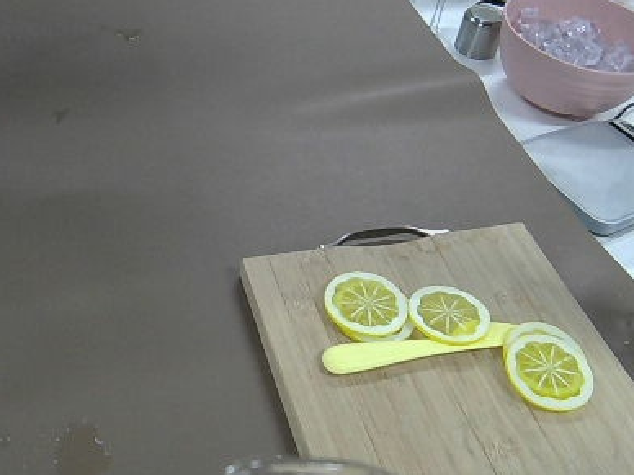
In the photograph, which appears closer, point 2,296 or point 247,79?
point 2,296

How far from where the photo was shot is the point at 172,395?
48.3 centimetres

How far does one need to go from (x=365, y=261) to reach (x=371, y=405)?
4.96 inches

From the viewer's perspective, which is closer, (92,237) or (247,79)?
(92,237)

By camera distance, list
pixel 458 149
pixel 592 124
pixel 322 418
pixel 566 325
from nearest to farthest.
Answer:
pixel 322 418 < pixel 566 325 < pixel 458 149 < pixel 592 124

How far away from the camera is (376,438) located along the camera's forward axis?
466 millimetres

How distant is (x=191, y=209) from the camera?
60.9 centimetres

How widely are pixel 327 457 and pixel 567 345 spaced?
0.633ft

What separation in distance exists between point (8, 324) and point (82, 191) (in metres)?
0.143

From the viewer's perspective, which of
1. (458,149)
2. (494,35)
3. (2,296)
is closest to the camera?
(2,296)

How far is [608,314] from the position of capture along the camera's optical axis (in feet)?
1.933

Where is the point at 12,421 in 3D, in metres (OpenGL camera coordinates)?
(-0.188, -0.114, -0.449)

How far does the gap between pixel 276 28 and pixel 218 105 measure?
162 millimetres

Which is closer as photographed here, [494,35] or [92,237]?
[92,237]

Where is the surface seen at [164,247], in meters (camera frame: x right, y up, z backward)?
(-0.118, -0.007, -0.575)

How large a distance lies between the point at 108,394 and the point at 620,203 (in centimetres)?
57.5

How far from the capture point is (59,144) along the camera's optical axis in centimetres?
64.1

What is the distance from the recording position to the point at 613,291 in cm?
60.8

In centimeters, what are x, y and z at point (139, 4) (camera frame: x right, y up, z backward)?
(-19.5, 25.7, -82.8)

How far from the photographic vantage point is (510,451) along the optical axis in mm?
476

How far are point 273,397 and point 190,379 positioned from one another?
0.057 meters

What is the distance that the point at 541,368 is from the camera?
20.27 inches

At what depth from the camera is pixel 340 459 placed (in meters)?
0.451
